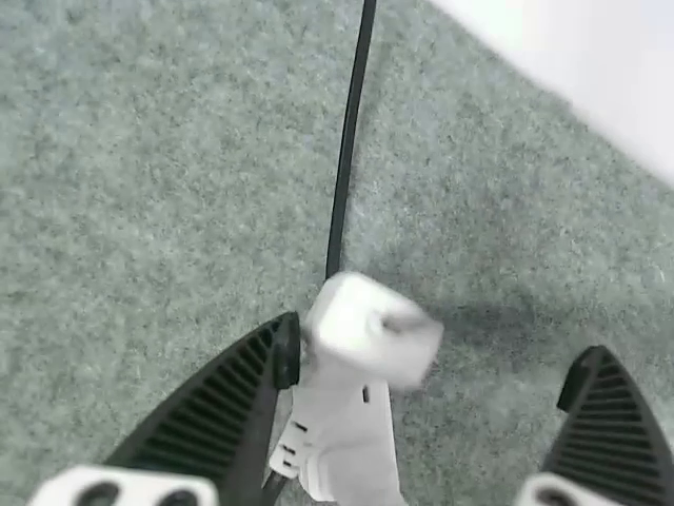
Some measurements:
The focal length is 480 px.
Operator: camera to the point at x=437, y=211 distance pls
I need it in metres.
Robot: 0.200
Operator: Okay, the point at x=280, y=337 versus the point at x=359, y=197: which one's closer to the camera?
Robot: point at x=280, y=337
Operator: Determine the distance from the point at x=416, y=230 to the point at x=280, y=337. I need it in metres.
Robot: 0.096
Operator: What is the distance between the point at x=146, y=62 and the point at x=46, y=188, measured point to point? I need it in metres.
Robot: 0.063
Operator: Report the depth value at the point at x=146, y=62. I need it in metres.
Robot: 0.192
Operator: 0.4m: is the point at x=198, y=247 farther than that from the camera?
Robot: no
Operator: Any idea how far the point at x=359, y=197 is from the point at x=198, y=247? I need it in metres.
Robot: 0.066
